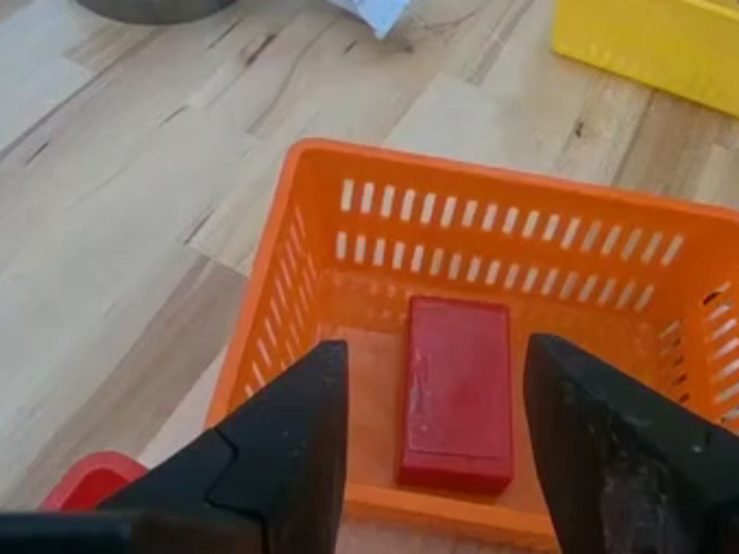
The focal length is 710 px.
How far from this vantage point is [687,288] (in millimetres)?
246

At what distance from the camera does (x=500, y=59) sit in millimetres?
352

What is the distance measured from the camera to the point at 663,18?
30.9 centimetres

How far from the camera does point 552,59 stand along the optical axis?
0.35 m

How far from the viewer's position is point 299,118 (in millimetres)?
318

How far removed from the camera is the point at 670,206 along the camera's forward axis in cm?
23.0

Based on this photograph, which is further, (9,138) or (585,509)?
(9,138)

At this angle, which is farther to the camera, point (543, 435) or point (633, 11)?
point (633, 11)

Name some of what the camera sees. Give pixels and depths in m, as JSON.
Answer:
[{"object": "red block", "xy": [456, 391], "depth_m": 0.229}, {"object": "orange basket", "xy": [705, 284], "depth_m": 0.238}]

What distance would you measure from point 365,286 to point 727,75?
20.0 cm

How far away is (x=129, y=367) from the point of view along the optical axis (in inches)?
9.64

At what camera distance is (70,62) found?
327mm

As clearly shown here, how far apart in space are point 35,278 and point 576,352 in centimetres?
22.3

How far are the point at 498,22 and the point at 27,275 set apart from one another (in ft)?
0.85

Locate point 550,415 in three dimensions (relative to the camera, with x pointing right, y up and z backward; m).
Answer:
(0.024, -0.018, -0.094)

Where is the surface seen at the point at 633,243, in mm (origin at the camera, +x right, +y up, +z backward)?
(91, 12, -243)

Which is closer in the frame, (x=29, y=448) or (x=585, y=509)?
(x=585, y=509)
